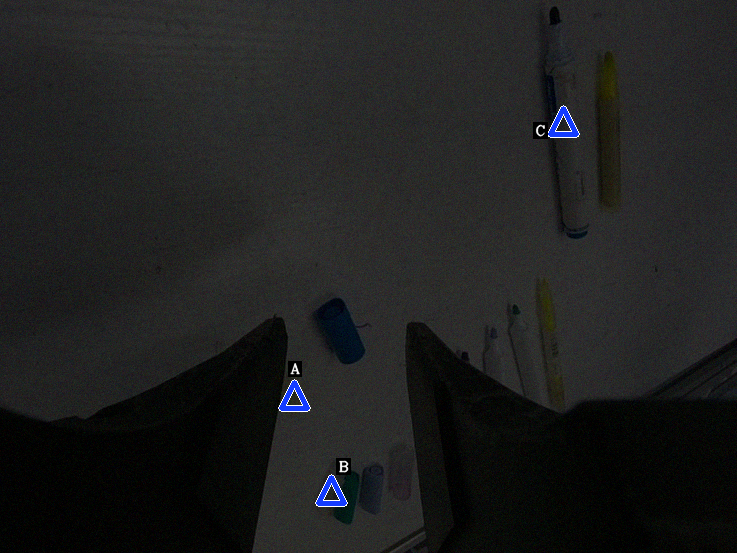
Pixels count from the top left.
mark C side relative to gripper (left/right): right
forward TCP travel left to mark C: 14.8 centimeters
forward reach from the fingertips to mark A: 1.7 centimeters
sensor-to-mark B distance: 27.2 centimeters
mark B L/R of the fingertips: left
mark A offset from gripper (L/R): 2.8 centimeters left
